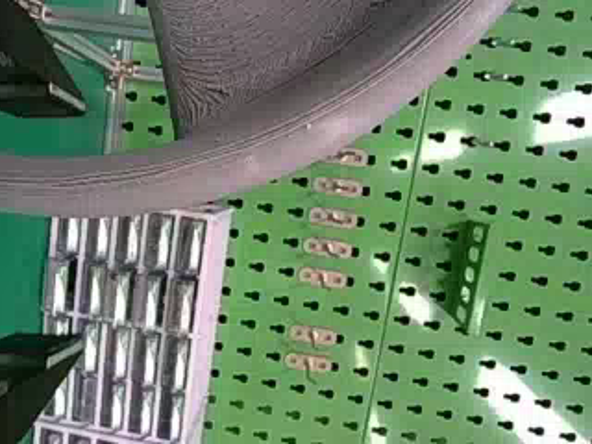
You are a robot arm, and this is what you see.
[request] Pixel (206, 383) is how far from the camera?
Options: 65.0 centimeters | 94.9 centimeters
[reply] 65.0 centimeters
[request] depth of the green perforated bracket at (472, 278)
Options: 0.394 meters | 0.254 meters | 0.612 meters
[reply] 0.612 meters
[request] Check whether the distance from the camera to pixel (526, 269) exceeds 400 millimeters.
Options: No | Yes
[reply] Yes
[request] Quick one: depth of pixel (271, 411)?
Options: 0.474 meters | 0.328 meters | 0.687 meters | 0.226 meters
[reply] 0.687 meters
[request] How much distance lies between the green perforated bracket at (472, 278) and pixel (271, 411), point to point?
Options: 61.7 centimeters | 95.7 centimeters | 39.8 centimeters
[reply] 39.8 centimeters
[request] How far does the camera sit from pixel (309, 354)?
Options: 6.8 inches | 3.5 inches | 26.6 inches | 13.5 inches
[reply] 26.6 inches
